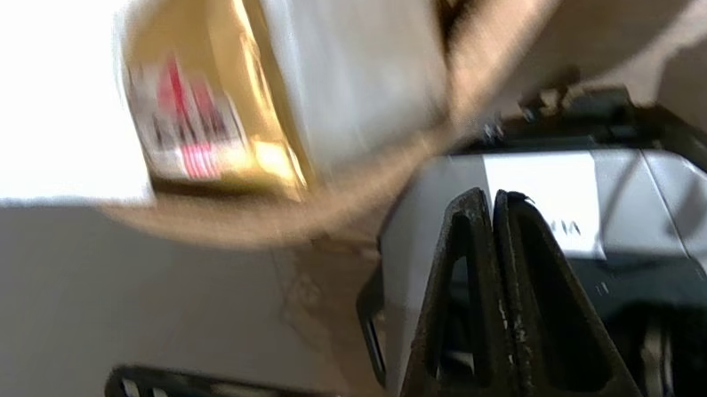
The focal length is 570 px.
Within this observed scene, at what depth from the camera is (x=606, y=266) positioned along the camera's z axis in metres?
0.541

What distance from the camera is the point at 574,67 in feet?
2.155

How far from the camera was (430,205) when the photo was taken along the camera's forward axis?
2.139 feet

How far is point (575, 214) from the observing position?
1.757ft

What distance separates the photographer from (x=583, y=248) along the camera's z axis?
544 millimetres
